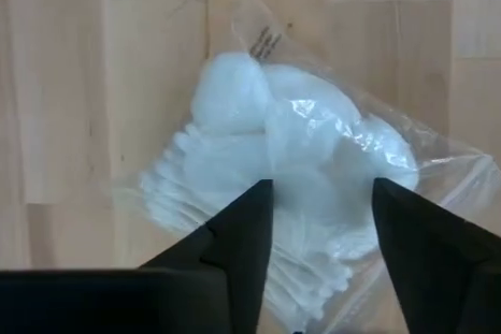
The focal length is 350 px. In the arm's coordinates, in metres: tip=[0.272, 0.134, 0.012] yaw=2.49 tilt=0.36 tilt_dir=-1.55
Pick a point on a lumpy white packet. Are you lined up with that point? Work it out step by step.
Lumpy white packet: pixel (288, 141)
Spot straight below the gripper: (331, 196)
Gap right in the picture: about -0.013 m
Gap up in the picture: about 0.017 m
Picture right, in the arm's axes = (cos(yaw), sin(yaw)) = (cos(2.49), sin(2.49)) = (-0.795, 0.606)
Picture up, in the arm's axes = (-sin(yaw), cos(yaw)) = (-0.606, -0.795)
Move = gap right * picture right + gap up * picture up = -0.013 * (-0.795, 0.606) + 0.017 * (-0.606, -0.795) = (0.000, -0.021) m
Goal = tip + move = (0.272, 0.134) + (0.000, -0.021) = (0.272, 0.113) m
Length of the move = sqrt(0.000^2 + (-0.021)^2) = 0.021 m
Lined up (within 0.02 m)? 0.021 >= 0.02, so no
